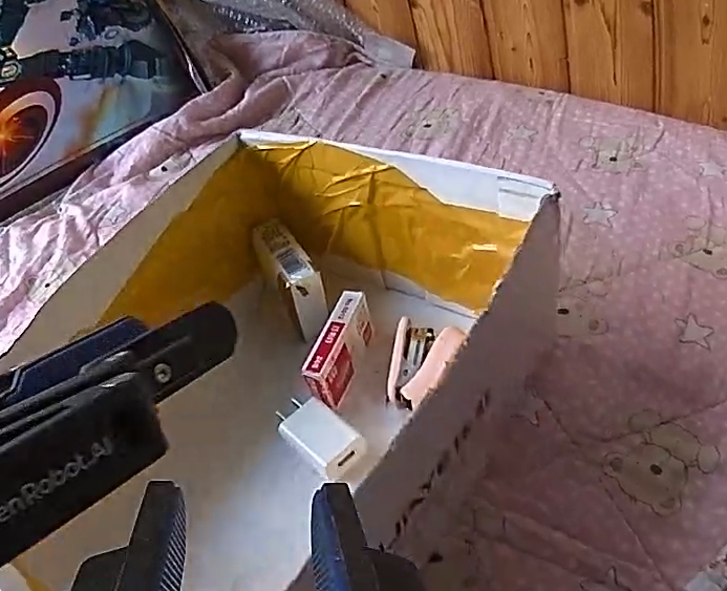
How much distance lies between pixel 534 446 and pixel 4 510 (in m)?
0.305

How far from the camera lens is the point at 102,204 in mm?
621

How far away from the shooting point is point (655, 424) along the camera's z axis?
1.128 ft

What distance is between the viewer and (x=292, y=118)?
0.659 m

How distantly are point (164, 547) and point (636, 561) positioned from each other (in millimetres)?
276

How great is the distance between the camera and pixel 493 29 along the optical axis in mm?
629

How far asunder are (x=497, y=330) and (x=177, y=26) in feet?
1.955

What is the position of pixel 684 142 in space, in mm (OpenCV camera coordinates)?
(292, -137, 518)

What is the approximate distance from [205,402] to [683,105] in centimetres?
50.6

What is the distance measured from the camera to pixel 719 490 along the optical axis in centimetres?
30.5

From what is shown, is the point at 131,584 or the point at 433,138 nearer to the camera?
the point at 131,584

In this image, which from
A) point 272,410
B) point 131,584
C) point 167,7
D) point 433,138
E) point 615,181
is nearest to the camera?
point 131,584

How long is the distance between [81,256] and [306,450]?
0.344 meters

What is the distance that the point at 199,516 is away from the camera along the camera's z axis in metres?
0.353

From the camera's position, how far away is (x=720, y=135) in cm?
51.7

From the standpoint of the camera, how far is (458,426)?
0.892 feet

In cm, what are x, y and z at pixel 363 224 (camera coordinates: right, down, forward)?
(0.1, -4.7, 42.4)

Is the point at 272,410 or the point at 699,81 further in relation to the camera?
the point at 699,81

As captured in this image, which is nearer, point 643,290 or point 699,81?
point 643,290

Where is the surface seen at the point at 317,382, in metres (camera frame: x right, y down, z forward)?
(-0.026, 0.050, 0.371)

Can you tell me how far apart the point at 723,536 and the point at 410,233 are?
0.852 ft

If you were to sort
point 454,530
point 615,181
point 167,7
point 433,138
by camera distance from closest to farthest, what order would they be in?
point 454,530 → point 615,181 → point 433,138 → point 167,7

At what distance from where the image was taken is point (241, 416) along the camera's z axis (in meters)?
0.404
